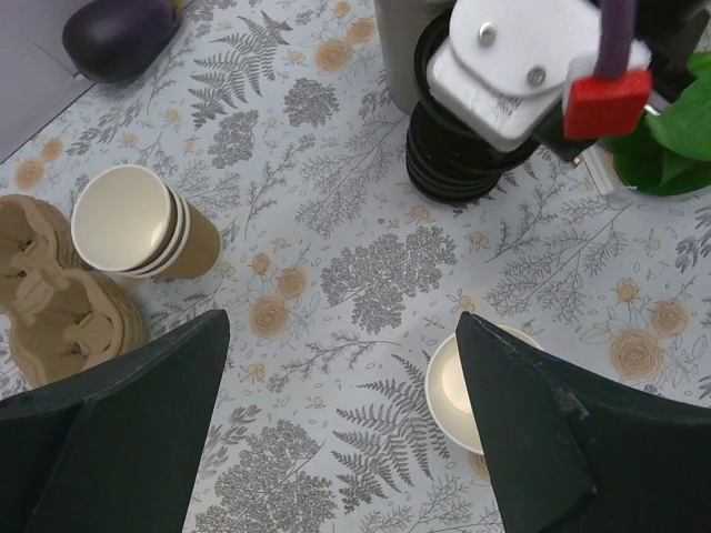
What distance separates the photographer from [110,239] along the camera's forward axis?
0.348 metres

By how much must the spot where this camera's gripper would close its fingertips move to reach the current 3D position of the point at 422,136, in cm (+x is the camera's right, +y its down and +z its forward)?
(6.1, -12.4, 19.5)

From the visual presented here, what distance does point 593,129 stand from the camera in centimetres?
12.3

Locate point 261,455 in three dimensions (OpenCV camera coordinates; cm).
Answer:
(-7.9, 17.3, 40.5)

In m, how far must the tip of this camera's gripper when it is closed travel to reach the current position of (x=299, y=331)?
0.277

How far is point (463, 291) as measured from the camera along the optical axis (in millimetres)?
398

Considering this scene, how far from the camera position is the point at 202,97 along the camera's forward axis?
491 millimetres

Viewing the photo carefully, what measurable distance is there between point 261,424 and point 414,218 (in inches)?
9.62

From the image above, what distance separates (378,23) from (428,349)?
10.97 inches

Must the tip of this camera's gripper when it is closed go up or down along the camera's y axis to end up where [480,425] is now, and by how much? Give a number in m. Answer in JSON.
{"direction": "down", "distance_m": 0.028}

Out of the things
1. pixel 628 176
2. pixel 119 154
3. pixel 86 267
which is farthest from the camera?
pixel 119 154

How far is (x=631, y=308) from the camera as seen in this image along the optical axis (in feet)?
1.213

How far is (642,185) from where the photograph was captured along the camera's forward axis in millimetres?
377

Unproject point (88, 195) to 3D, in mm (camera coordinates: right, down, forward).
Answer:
(-210, -61, 351)

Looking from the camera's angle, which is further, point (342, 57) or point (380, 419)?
point (342, 57)

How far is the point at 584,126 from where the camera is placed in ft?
0.403

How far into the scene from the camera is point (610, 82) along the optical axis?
0.112 m

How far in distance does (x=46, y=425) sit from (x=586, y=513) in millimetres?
87

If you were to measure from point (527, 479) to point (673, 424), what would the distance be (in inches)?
1.90

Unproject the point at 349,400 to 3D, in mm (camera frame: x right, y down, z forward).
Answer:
(2, 119, 400)

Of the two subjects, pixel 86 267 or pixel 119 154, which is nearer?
pixel 86 267

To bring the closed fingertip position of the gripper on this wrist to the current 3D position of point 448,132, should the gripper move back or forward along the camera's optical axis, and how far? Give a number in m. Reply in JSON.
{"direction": "forward", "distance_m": 0.173}

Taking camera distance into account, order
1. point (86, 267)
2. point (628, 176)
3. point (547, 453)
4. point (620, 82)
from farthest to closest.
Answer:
point (86, 267), point (628, 176), point (620, 82), point (547, 453)

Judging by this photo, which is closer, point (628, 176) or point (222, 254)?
point (628, 176)

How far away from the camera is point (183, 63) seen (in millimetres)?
504

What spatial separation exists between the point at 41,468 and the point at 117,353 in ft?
1.191

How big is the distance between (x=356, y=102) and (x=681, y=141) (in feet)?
0.936
